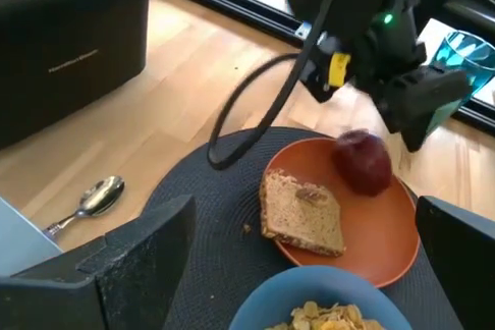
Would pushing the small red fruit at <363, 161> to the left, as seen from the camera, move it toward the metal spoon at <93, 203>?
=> Yes.
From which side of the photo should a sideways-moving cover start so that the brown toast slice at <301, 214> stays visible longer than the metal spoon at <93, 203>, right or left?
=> Left.
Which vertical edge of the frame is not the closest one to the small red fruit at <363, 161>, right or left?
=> Left.
